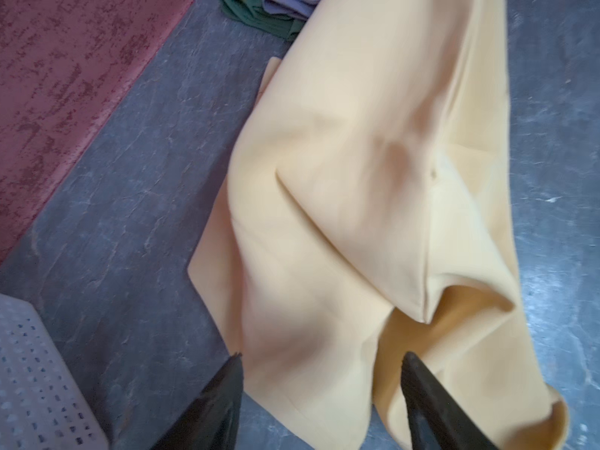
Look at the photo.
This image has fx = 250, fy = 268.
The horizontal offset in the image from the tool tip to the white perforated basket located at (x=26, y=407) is 9.1 inches to the left.
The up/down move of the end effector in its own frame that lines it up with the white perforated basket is 4.8 inches down.
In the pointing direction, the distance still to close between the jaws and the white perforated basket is 2.1 inches.
